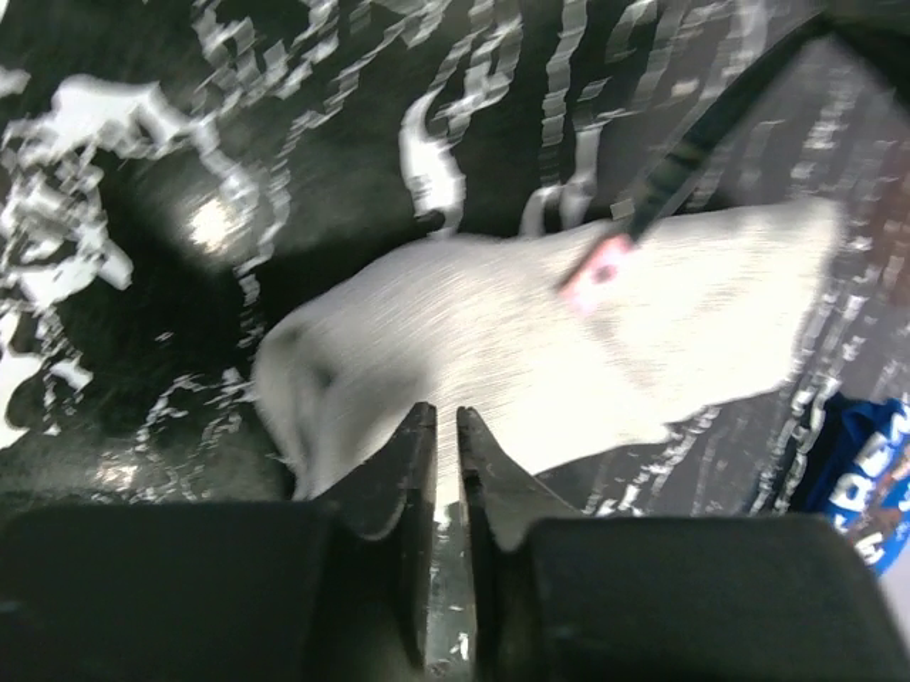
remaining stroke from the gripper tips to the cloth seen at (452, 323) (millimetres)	26
